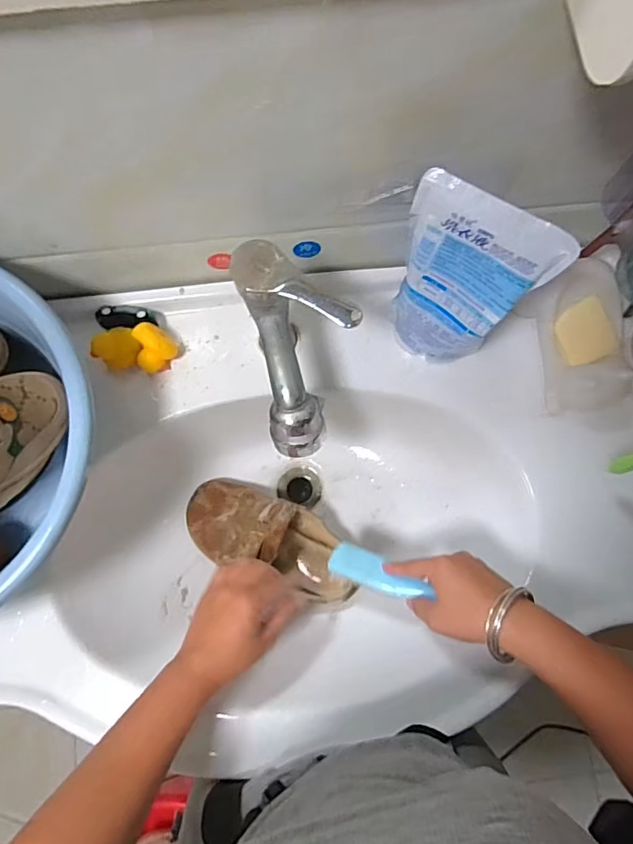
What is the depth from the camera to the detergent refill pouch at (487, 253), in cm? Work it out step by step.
Edge pixels: (502, 199), (422, 358)
Physical size across the view: about 16.5 cm
Size in the image = sqrt((502 - 422)^2 + (358 - 199)^2) = 178 px
Focal length: about 500 px
Depth = focal length * physical size / size in the image = 500 * 16.5 / 178 = 46.3 cm
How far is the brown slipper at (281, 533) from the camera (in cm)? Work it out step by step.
Edge pixels: (185, 523), (355, 587)
Physical size across the view: about 22.4 cm
Size in the image = sqrt((355 - 185)^2 + (587 - 523)^2) = 182 px
Depth = focal length * physical size / size in the image = 500 * 22.4 / 182 = 61.5 cm
